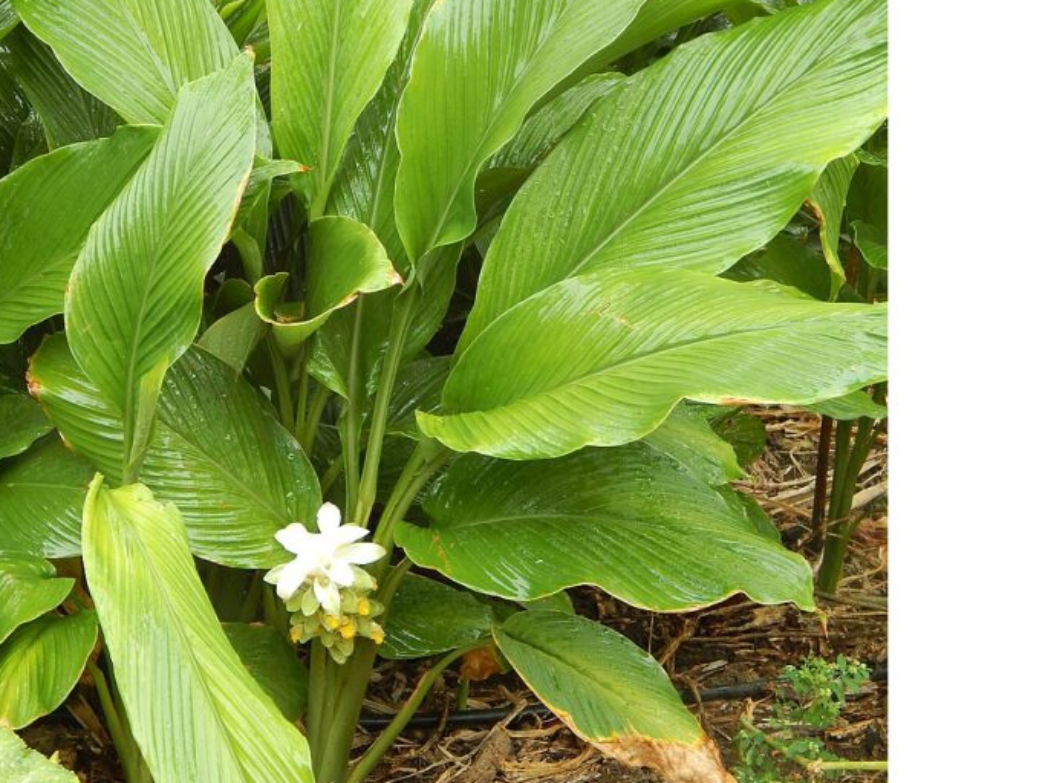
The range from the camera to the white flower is 5.3ft.
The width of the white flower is 0.3ft.
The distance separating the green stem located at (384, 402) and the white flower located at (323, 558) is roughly 0.6ft.
